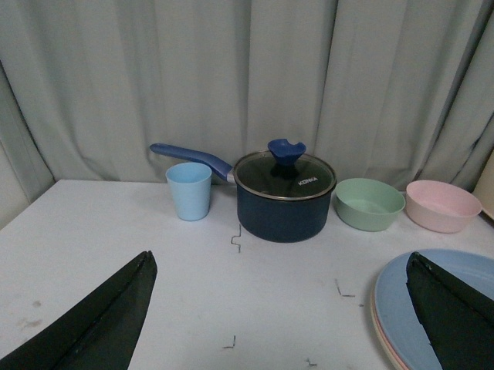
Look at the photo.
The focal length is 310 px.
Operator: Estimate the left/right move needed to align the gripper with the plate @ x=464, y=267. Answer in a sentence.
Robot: My estimate is 29 cm to the right.
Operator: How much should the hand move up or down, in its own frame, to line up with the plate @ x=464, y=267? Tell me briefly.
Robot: Estimate: 24 cm down.
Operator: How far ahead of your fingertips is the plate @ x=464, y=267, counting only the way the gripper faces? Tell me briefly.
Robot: Approximately 23 cm.
